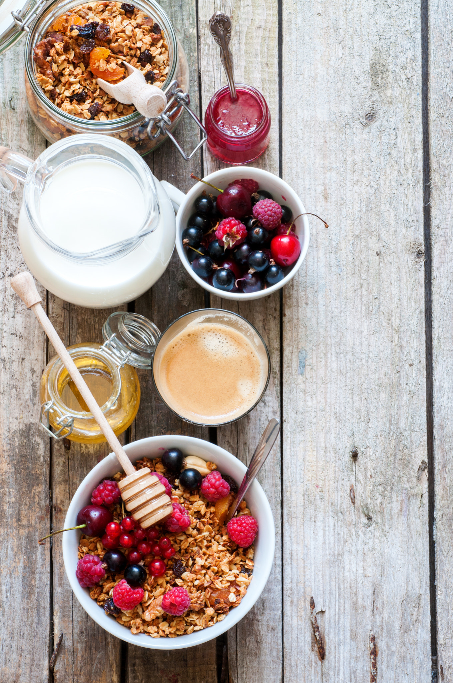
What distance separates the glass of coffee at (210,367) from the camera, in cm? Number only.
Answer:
57.4
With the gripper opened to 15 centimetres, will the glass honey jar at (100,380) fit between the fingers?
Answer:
yes
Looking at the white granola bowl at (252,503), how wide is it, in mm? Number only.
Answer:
148
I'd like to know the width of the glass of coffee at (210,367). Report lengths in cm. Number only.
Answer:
8.5
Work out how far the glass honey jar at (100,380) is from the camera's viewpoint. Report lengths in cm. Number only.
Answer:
58.2
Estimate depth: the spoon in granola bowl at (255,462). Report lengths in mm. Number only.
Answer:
542
